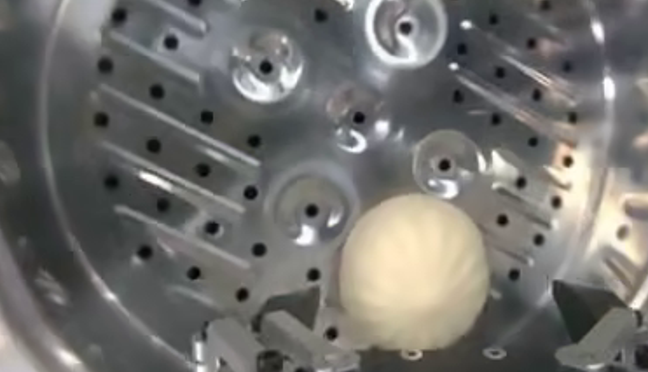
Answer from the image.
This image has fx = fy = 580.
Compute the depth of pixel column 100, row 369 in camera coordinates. 22.9 cm
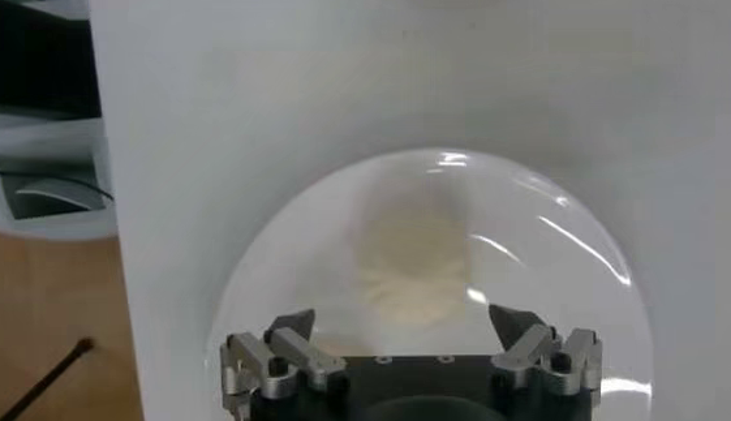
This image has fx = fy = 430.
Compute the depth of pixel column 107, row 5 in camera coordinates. 31.1 cm
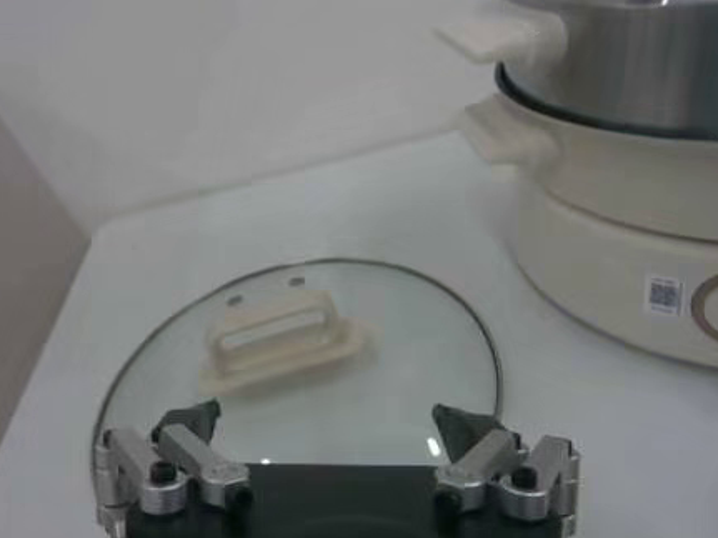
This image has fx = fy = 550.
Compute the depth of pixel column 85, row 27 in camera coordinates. 54.6 cm
